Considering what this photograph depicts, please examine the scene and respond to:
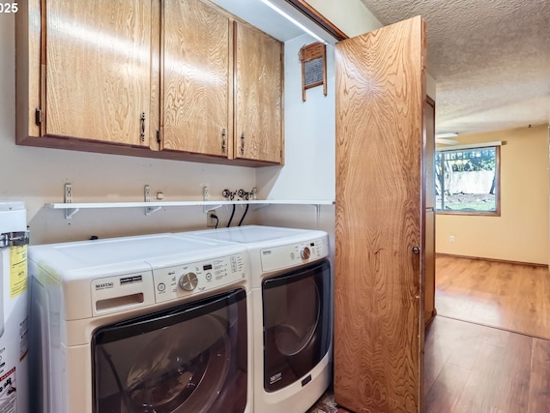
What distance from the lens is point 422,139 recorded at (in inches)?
57.3

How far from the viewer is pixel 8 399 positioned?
39.5 inches

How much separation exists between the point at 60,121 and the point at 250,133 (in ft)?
3.48

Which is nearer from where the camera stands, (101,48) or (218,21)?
(101,48)

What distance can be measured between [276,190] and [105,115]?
1.25 meters

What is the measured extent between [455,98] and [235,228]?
10.3 feet

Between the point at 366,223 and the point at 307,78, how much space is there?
3.68 ft

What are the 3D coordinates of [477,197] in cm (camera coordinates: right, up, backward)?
(374, 16, -555)

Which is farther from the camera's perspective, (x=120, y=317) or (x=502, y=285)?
(x=502, y=285)

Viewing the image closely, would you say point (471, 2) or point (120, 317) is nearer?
point (120, 317)

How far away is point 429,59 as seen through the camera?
257 cm

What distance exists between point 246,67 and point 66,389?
186 centimetres

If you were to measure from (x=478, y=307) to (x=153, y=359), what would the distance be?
349 centimetres

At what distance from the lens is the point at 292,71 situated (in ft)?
7.28

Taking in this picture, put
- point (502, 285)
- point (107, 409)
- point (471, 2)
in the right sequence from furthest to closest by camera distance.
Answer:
point (502, 285) > point (471, 2) > point (107, 409)

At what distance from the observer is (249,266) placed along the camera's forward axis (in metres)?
1.33

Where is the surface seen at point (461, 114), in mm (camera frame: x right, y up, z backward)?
(2612, 1285, -4206)

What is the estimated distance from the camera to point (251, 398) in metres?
1.33

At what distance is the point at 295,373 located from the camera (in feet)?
5.05

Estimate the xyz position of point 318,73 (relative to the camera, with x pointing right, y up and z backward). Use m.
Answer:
(0.29, 0.89, -2.04)

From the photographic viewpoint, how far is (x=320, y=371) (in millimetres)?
1733

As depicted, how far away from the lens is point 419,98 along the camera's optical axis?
1448 millimetres

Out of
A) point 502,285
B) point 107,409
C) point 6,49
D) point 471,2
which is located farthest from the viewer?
point 502,285
